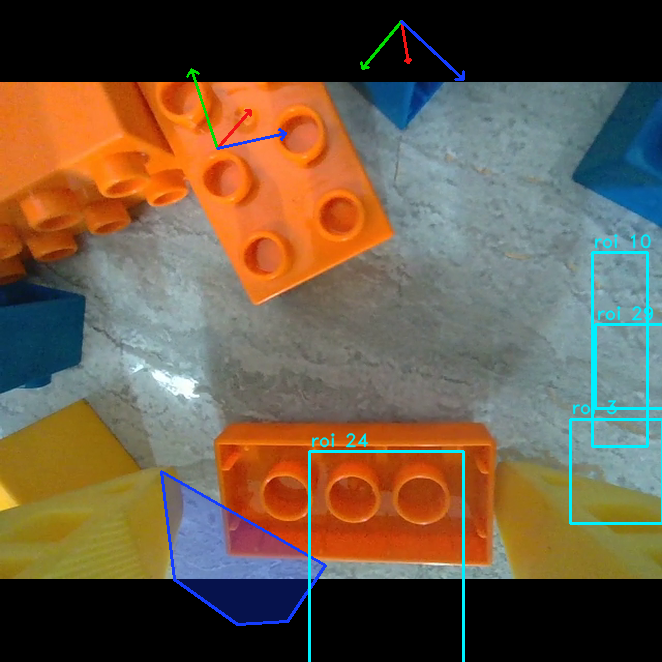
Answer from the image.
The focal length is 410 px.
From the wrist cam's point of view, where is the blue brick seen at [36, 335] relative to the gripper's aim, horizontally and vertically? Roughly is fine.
Move 7 centimeters left and 3 centimeters up.

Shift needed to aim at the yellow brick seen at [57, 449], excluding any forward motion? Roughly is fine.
Go 7 centimeters left and 0 centimeters up.

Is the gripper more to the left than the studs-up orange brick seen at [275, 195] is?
no

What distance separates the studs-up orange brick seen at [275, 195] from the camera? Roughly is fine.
The depth is 8 centimeters.

